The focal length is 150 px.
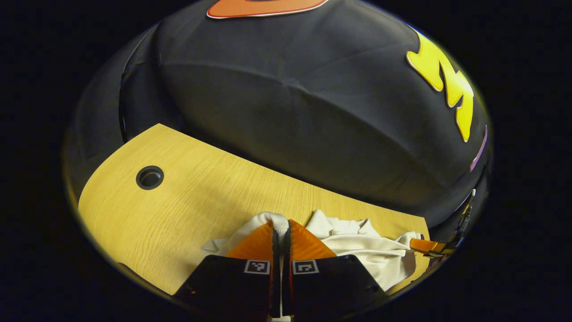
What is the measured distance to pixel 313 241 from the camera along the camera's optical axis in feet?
0.326

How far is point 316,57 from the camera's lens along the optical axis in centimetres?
14.1

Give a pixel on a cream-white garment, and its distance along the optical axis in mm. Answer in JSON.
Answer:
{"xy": [366, 252], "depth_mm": 195}

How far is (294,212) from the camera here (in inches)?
10.82

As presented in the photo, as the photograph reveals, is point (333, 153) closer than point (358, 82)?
No

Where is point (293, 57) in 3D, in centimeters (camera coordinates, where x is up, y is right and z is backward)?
(16.7, 1.1, -14.5)

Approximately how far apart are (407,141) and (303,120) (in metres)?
0.203

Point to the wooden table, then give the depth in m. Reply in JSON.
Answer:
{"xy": [201, 201], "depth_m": 0.219}

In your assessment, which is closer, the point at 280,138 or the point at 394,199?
the point at 280,138

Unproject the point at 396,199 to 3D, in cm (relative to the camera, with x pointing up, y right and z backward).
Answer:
(-10.9, 30.4, -29.6)

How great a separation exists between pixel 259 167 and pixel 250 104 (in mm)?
167

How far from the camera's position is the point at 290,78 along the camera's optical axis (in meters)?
0.167

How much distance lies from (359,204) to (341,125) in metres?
0.273

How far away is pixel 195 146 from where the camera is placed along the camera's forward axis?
0.294 metres

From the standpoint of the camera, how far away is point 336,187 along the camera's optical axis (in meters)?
0.291

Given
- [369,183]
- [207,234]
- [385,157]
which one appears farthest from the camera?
[369,183]

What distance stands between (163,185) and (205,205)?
4.05 inches

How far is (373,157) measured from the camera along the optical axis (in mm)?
228

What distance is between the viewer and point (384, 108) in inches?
6.65
